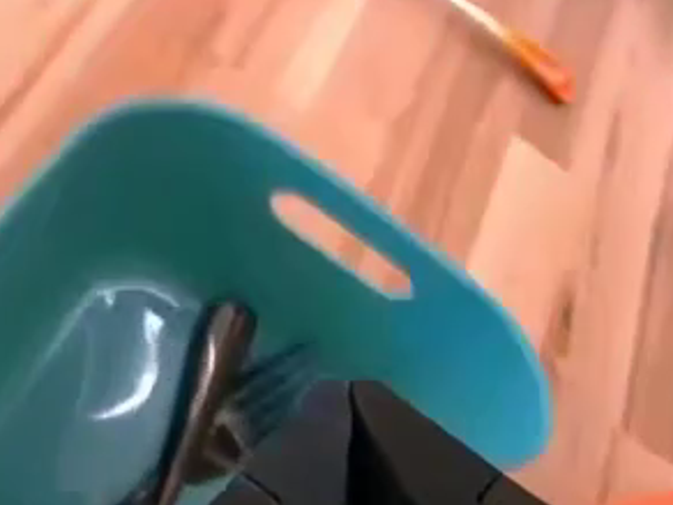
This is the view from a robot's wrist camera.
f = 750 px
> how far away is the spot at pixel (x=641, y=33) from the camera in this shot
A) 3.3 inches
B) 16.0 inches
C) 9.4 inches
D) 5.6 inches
B) 16.0 inches
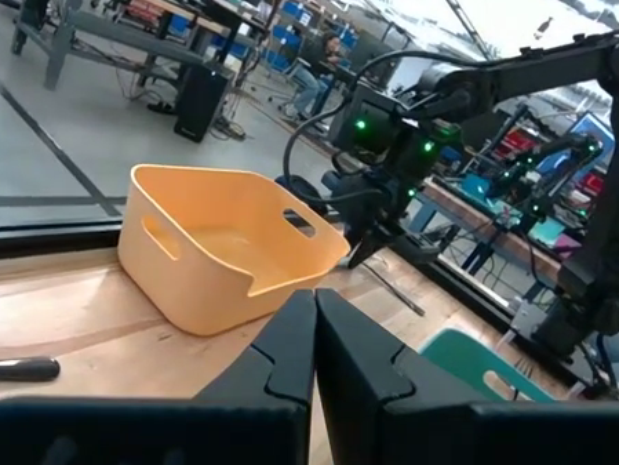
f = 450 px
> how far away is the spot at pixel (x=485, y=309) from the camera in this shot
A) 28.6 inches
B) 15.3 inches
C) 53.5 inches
A) 28.6 inches
